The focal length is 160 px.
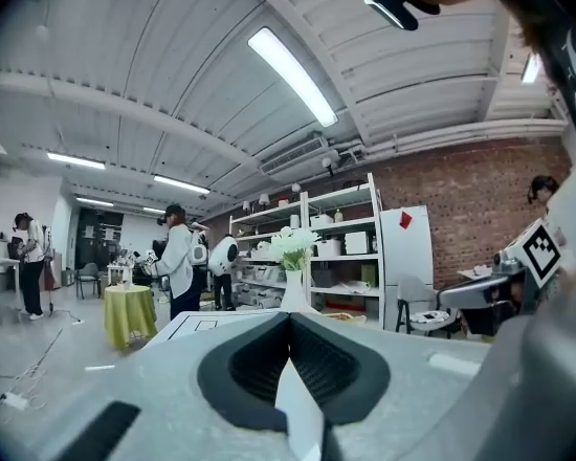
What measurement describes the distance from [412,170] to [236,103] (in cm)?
275.3

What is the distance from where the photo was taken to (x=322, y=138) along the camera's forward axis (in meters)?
2.20

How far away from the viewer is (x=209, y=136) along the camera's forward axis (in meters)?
2.21

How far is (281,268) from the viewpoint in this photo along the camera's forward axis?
105.30 inches

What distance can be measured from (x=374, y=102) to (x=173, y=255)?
2868 millimetres

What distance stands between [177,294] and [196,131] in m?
2.31

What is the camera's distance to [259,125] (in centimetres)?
214.8

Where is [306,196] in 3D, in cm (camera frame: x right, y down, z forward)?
(28.0, -52.3, 238.2)

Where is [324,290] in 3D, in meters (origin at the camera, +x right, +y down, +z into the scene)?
(0.478, 0.796, 1.978)

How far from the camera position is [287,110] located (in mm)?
1891

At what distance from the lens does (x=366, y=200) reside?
92.71 inches

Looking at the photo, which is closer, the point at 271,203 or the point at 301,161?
the point at 301,161

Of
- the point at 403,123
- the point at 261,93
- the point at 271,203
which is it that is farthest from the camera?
the point at 271,203

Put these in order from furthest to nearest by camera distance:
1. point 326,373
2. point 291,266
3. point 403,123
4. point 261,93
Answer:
point 403,123, point 261,93, point 291,266, point 326,373

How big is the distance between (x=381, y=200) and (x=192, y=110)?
3141 mm

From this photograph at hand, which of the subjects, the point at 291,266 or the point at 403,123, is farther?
the point at 403,123

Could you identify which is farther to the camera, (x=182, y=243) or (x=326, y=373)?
(x=182, y=243)

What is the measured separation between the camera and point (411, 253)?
1480 mm

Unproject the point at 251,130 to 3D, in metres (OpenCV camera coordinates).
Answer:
(-0.569, -1.589, 2.245)

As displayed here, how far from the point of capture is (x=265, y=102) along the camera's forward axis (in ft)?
5.71

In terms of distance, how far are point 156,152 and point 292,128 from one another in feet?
8.54

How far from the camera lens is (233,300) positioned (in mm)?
2968

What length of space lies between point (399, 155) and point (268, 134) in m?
2.18
